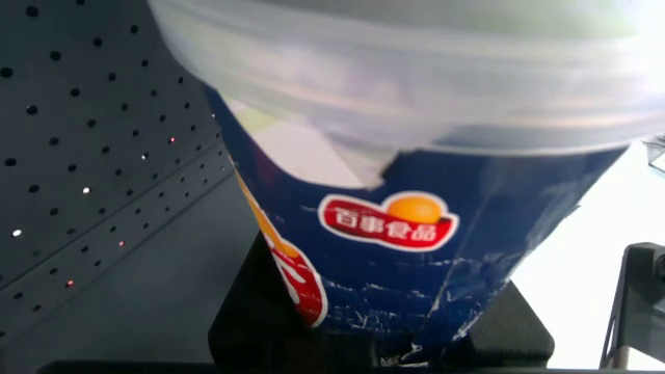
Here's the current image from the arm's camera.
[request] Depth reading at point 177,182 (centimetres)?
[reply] The depth is 32.6 centimeters.
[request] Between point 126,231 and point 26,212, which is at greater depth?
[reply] Probably point 126,231.
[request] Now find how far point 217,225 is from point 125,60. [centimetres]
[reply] Looks like 17.7 centimeters.
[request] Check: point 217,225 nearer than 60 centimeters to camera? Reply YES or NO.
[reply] YES
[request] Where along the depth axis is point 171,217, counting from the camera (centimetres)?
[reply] About 34.4 centimeters from the camera.
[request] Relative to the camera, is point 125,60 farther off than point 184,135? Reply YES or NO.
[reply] NO
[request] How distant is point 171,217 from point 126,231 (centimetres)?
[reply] Close to 5.1 centimeters.
